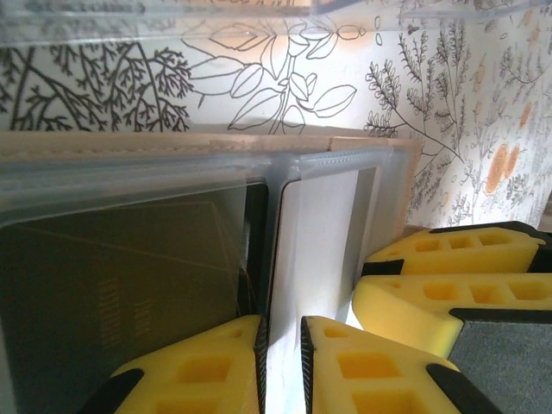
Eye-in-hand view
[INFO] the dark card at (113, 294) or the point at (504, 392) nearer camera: dark card at (113, 294)
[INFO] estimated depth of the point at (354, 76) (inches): 4.2
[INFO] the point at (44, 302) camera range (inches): 2.3
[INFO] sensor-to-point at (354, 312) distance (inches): 5.1
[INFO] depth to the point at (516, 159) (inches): 11.5
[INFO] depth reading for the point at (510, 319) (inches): 3.5
